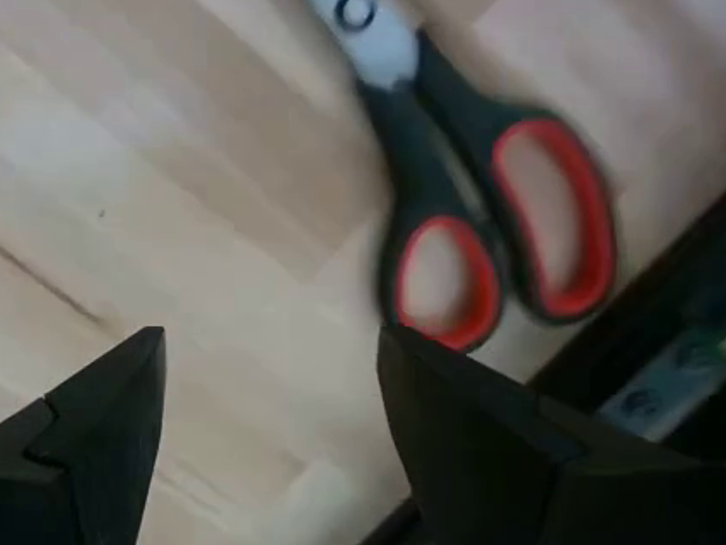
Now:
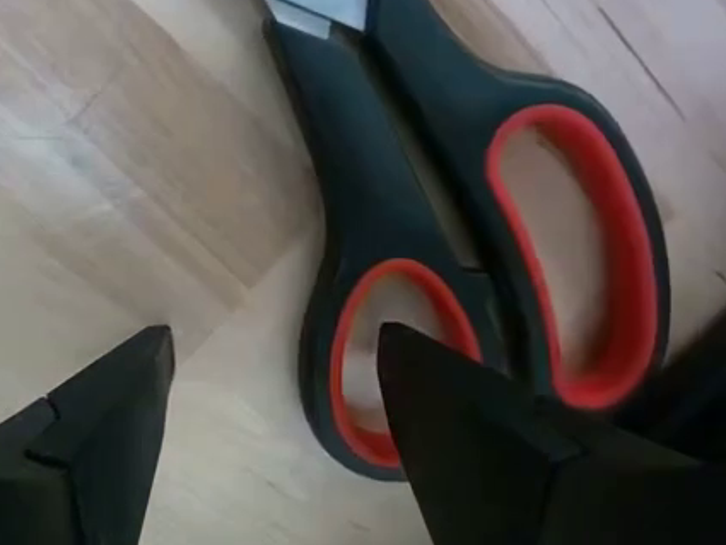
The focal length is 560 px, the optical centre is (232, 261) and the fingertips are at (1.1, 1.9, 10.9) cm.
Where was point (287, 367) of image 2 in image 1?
[368, 291]
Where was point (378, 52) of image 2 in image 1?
[424, 91]
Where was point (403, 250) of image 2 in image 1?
[442, 211]
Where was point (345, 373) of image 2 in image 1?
[408, 296]
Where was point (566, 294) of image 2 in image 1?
[551, 240]
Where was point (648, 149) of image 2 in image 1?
[606, 139]
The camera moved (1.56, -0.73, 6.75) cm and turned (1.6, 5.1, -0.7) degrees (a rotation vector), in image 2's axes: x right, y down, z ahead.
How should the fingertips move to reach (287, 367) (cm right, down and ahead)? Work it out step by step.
In image 1: (368, 291)
Lens distortion: small
Without the rotation = (368, 291) rotated by (-1.6, -5.1, 0.7) degrees = (316, 307)
Shift in y = 307 - 367 = -60 px
Pixels from centre = 307 - 261 = 46 px
Depth = (focal length * move down - pixels from centre * move ahead) / shift = (560 * (-0.73) - 46 * 6.75) / (-60) = (-408.8 - 310.5) / (-60) = -719.3 / (-60) = 12.0 cm
Right of the camera = (x - centre x) * depth / focal length = (287 - 232) * 12.0 / 560 = 1.2 cm
Down from the camera = (y - centre y) * depth / focal length = (367 - 261) * 12.0 / 560 = 2.3 cm
From the fingertips = (right, down, depth) - fingertips = (1.2, 2.3, 12.0) - (1.1, 1.9, 10.9) = (0.1, 0.4, 1.1) cm
Between the fingers? maybe
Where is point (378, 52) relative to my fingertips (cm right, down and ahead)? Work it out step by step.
In image 1: (424, 91)
Lens distortion: small
Without the rotation = (424, 91) rotated by (-1.6, -5.1, 0.7) degrees = (370, 114)
Shift in y = 114 - 52 = 62 px
Pixels from centre = 114 - 261 = -147 px
Depth = (focal length * move down - pixels from centre * move ahead) / shift = (560 * (-0.73) - (-147) * 6.75) / 62 = (-408.8 - (-992.25)) / 62 = 583.45 / 62 = 9.4 cm
Right of the camera = (x - centre x) * depth / focal length = (378 - 232) * 9.4 / 560 = 2.5 cm
Down from the camera = (y - centre y) * depth / focal length = (52 - 261) * 9.4 / 560 = -3.5 cm
From the fingertips = (right, down, depth) - fingertips = (2.5, -3.5, 9.4) - (1.1, 1.9, 10.9) = (1.4, -5.4, -1.5) cm
Between the fingers? no
